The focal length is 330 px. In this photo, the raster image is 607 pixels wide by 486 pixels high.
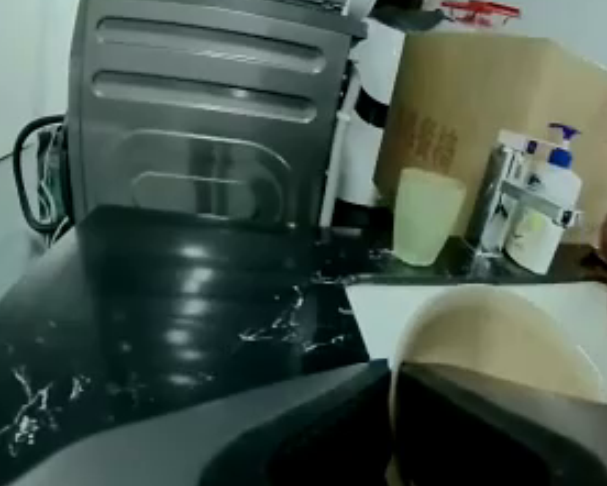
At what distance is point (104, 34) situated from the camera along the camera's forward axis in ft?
1.651

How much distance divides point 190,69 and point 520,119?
557mm

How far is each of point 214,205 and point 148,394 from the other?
1.708 feet

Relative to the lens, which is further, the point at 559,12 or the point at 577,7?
the point at 559,12

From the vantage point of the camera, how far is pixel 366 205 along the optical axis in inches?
50.85

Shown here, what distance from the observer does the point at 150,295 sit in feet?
0.883

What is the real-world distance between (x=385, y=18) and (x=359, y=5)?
701 millimetres

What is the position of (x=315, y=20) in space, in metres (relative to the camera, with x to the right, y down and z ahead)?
(0.005, -0.392, 0.519)

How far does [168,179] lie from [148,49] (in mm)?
240

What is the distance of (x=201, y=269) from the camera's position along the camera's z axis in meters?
0.312

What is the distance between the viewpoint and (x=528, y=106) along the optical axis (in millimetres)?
376

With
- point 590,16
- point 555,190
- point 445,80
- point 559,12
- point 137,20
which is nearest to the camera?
point 555,190

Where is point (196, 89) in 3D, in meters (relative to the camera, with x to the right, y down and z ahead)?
(-0.200, -0.269, 0.566)

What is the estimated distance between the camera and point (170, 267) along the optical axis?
0.308 metres

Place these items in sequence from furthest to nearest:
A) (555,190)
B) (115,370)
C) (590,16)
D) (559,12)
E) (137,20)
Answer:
(559,12) → (590,16) → (137,20) → (555,190) → (115,370)

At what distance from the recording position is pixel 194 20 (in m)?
0.506

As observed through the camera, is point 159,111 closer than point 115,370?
No

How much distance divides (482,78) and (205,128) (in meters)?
0.504

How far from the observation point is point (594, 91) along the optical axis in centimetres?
35.7

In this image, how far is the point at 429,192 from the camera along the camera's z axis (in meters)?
0.329

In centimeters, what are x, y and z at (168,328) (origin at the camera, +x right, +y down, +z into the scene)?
(-9.8, 6.2, 24.1)

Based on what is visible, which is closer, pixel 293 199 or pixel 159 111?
pixel 159 111

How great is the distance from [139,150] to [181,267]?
40.7 cm
